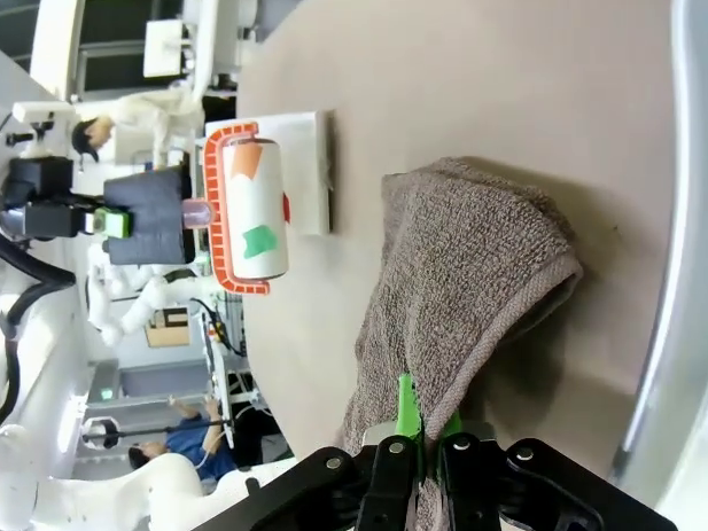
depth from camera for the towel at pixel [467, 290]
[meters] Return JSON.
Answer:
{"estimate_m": 0.129}
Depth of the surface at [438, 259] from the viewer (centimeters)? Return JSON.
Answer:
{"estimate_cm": 14.4}
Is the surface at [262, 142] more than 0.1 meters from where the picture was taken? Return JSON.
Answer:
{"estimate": true}
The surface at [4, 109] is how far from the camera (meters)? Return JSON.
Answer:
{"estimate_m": 2.624}
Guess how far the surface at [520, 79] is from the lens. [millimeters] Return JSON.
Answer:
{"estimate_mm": 154}
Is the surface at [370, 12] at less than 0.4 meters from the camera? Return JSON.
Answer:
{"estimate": true}
